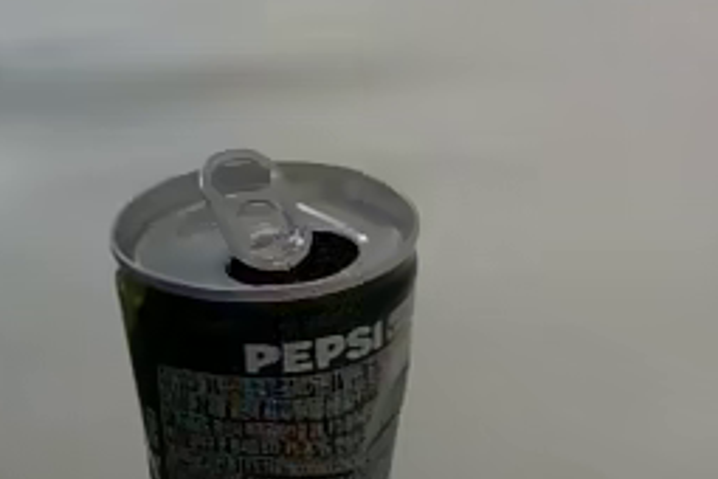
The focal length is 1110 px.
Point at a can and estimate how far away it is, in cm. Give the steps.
Position in the image: (266, 452)
Opposite edges: (147, 445), (392, 448)
Size in pixels = sqrt((392 - 147)^2 + (448 - 445)^2) = 245 px
Real size: about 4.2 cm
Distance from the camera = focal length * real size / size in pixels = 1110 * 4.2 / 245 = 19.0 cm
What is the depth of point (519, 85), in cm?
56.2
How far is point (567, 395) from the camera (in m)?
0.319
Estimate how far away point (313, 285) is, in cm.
16.9
